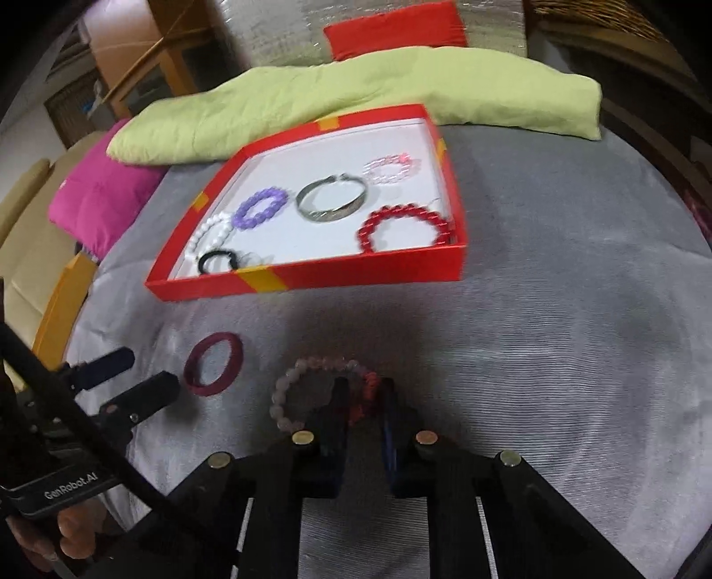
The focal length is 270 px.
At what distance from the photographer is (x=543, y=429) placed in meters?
0.10

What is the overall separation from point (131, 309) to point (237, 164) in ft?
0.80

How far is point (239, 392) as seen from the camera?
0.15 metres

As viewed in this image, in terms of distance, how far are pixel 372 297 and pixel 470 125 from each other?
0.30 m

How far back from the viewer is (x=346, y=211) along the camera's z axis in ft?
0.66

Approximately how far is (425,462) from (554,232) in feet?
0.63

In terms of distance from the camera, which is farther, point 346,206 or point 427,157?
point 427,157

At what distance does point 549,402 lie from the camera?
0.11 metres

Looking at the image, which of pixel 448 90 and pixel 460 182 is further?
pixel 448 90

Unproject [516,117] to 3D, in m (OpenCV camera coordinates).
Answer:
(0.202, -0.255, 0.243)

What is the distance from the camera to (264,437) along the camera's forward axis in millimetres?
133

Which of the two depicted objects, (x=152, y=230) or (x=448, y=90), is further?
(x=152, y=230)

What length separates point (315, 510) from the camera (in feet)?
0.36

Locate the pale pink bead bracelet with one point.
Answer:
(292, 379)

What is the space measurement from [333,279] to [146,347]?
0.19 m

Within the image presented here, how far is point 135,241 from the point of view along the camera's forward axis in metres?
0.33

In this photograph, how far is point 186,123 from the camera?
1.001 ft

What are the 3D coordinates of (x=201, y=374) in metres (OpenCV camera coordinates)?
(-0.111, 0.042, 0.164)
